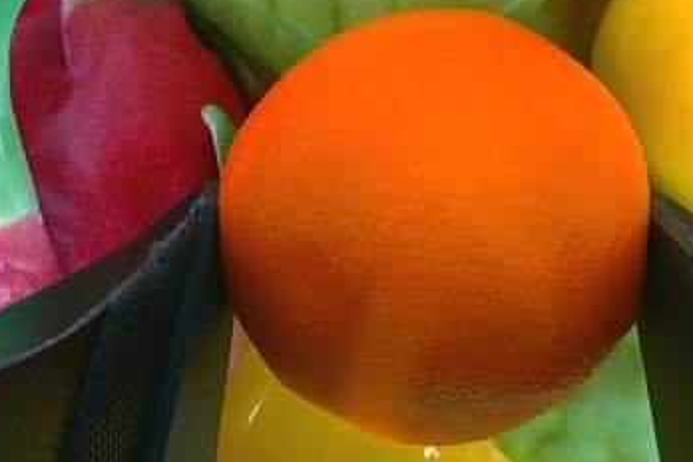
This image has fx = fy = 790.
- width of the orange near 437,192 in scene: 66 mm.
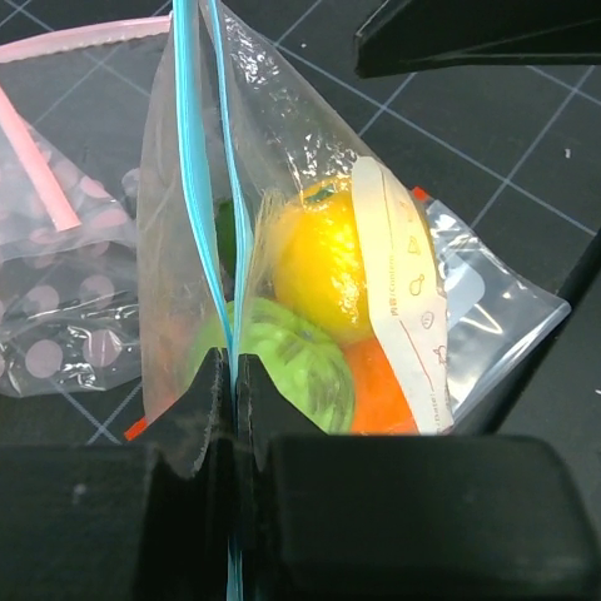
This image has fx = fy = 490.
- width of the yellow fruit near 317,266 in scene: 35 mm.
